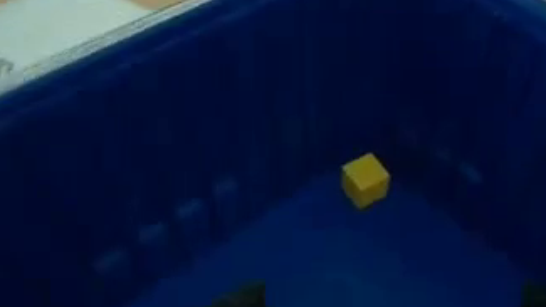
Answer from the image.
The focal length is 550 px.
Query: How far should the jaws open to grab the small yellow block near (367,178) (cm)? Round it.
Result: 4 centimetres
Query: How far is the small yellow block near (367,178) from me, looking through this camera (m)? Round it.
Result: 0.46 metres
